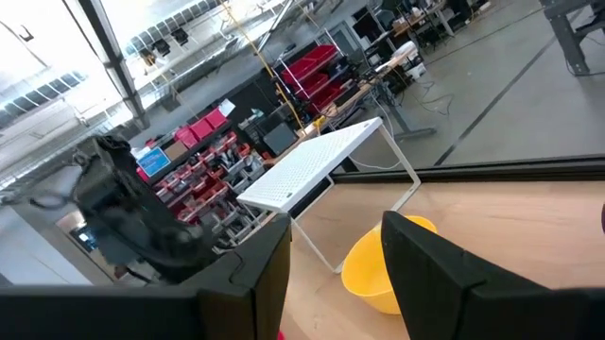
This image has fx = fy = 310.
Input: Quick one: lateral offset from the jaws to the yellow bowl located at [366, 282]?
Output: I'd say 2.5 in to the right.
Input: How much does the wrist need to advance for the fingertips to be even with the yellow bowl located at [366, 282]?
Output: I'd say 8.1 in.
Input: What's the image-vertical offset of the yellow bowl located at [366, 282] from the gripper's line in the wrist camera?
Output: Go 7.9 in down.
